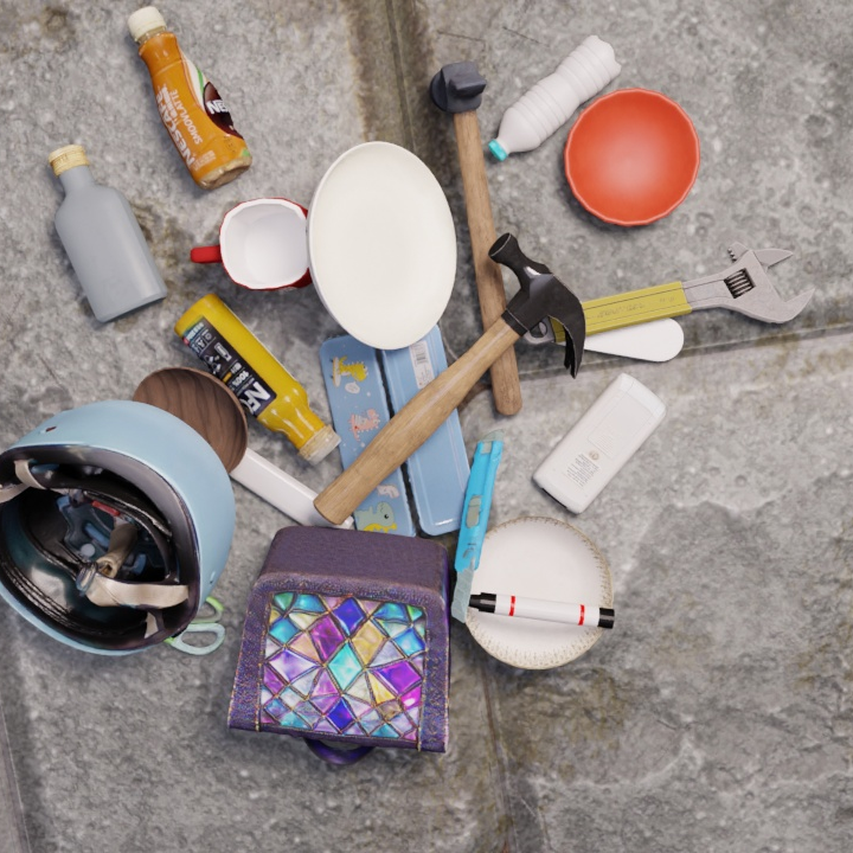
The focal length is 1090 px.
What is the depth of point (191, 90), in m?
0.97
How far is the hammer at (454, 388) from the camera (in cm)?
98.8
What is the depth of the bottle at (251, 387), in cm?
103.1
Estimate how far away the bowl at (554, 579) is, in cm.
103.7
